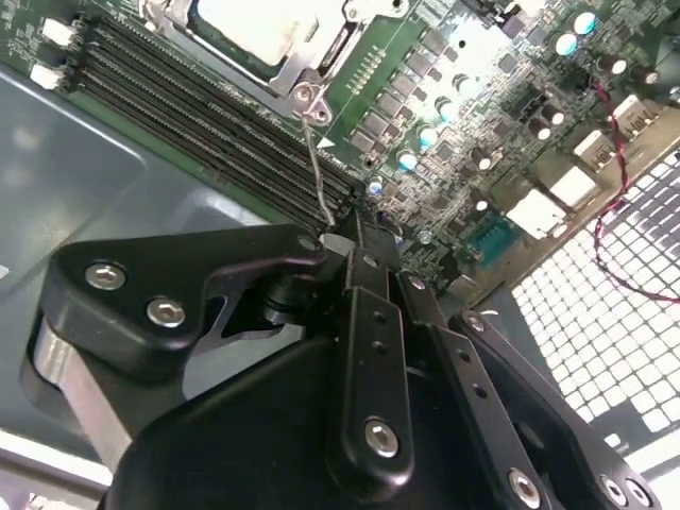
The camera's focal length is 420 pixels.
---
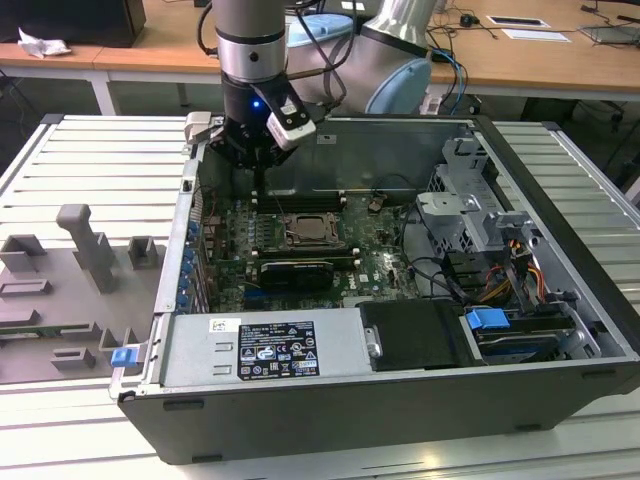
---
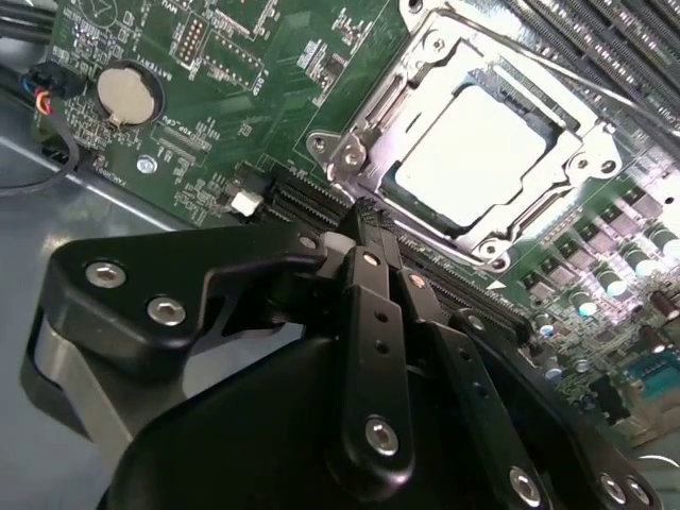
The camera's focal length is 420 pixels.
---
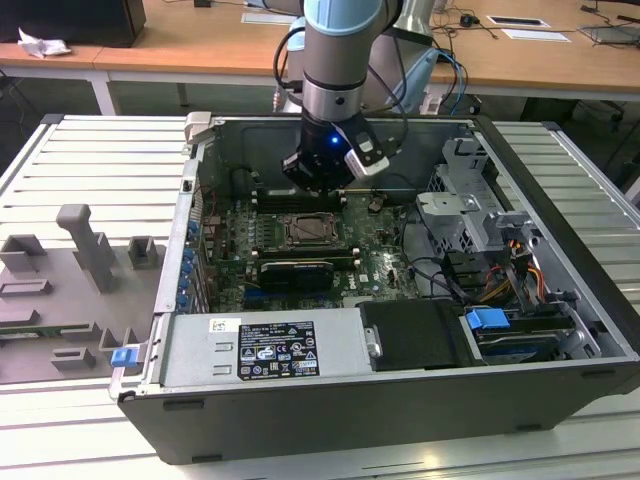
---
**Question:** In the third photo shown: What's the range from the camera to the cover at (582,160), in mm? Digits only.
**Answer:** 152

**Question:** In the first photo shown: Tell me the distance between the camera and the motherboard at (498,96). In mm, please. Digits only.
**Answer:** 189

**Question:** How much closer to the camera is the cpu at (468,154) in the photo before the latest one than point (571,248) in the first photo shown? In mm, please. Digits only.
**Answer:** 33

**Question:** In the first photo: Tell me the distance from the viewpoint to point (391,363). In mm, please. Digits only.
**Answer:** 79

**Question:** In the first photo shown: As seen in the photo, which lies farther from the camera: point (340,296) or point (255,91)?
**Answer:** point (255,91)

